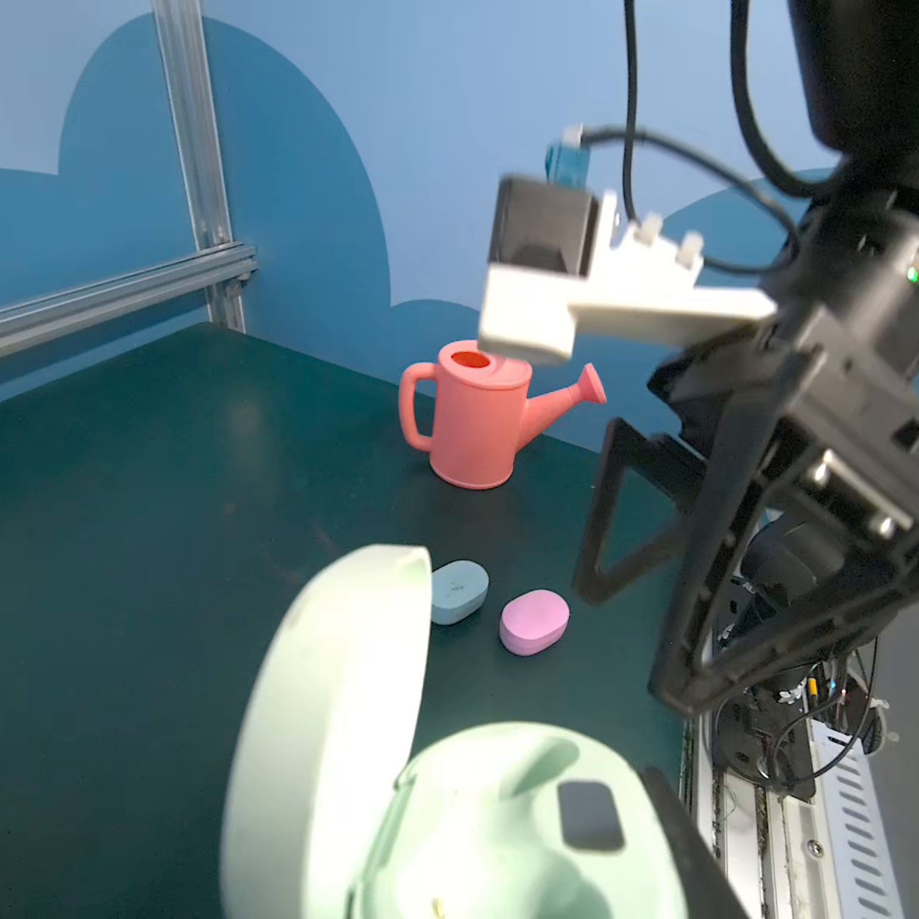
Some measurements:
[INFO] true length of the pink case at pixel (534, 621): 6 cm
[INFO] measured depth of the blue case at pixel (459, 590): 40 cm
